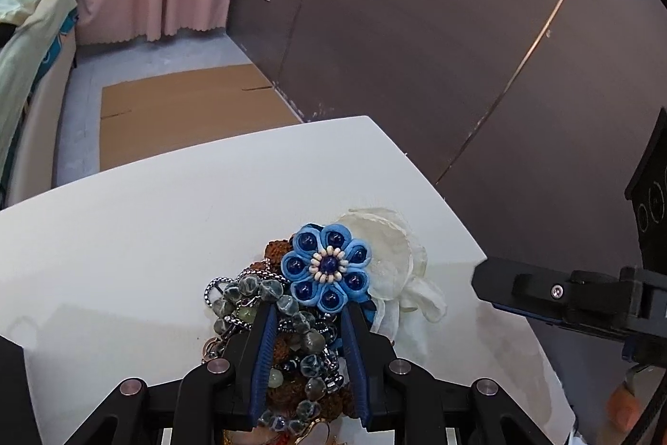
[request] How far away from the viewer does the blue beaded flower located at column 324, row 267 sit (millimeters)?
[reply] 121 mm
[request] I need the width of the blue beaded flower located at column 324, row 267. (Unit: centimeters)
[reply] 3.5 cm
